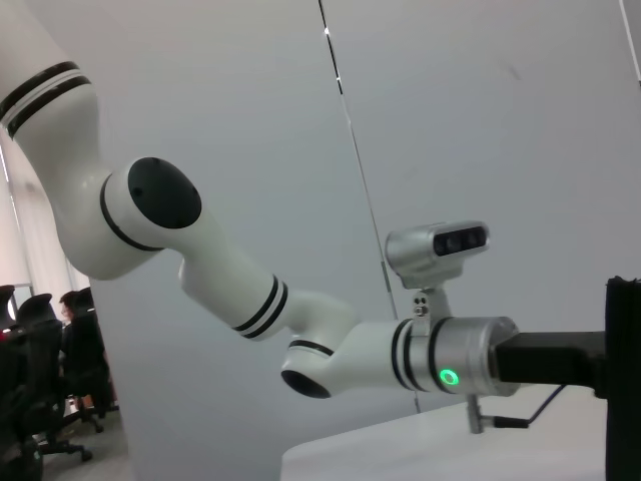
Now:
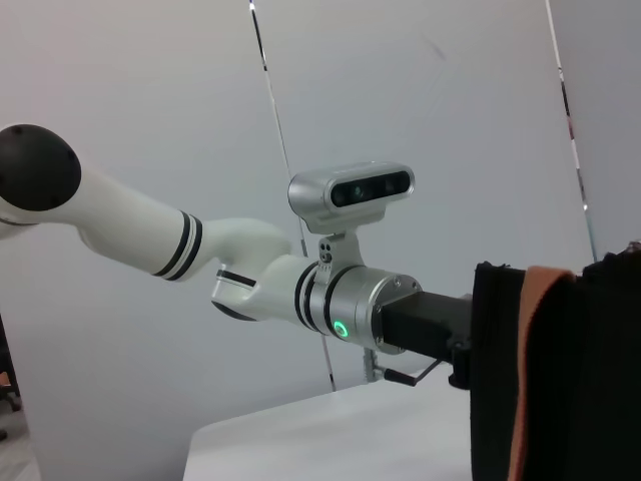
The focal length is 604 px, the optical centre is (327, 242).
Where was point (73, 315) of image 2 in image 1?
[168, 338]
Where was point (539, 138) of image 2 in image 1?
[622, 153]
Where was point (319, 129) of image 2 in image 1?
[396, 153]
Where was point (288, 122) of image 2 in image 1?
[366, 148]
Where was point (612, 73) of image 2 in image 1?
out of view
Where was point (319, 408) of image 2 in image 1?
[406, 429]
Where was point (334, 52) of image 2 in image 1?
[408, 78]
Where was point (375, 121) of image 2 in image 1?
[451, 143]
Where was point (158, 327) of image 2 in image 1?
[246, 349]
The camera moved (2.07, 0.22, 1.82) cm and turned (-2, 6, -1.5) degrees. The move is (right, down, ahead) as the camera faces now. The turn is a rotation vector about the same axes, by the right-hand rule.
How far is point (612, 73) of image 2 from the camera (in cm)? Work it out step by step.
Same point in image 1: out of view, so can't triangulate
Estimated depth ~ 74.5 cm
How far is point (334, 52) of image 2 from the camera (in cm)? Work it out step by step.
Same point in image 1: (408, 78)
Lens distortion: small
Corrected for the turn = (408, 78) rotated by (2, -6, 1.5) degrees = (349, 58)
Shift in x = 349 - 334 = 15 px
Pixels from centre = 349 - 327 = 22 px
Depth = (focal length * move right - pixels from centre * move ahead) / shift = (604 * 2.07 - 22 * 1.82) / 15 = (1250.28 - 40.04) / 15 = 1210.24 / 15 = 80.7 cm
